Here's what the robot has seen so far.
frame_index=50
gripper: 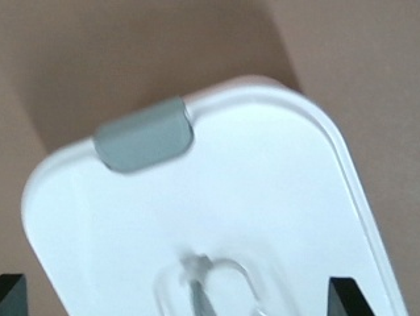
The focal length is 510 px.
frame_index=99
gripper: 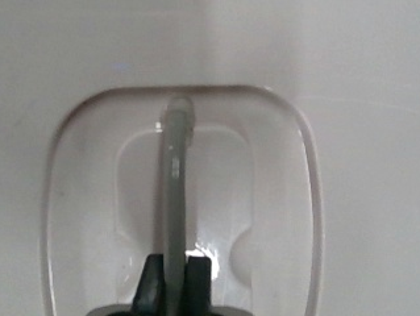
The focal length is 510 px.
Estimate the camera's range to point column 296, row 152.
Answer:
around 7.1 inches
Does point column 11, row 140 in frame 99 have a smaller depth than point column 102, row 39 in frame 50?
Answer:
yes
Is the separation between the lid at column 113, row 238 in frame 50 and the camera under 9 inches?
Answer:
no
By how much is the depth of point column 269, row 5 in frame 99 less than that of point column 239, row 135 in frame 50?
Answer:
6.2 inches
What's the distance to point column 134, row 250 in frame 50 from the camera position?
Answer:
around 14.5 inches
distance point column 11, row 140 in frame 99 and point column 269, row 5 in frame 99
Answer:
around 3.8 inches
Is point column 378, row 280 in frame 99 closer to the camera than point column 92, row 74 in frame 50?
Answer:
yes
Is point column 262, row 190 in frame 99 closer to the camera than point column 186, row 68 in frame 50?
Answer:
yes
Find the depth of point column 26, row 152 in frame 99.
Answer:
around 6.7 inches
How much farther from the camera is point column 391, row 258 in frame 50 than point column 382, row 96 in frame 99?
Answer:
13.8 inches
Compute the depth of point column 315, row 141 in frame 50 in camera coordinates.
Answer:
around 12.7 inches
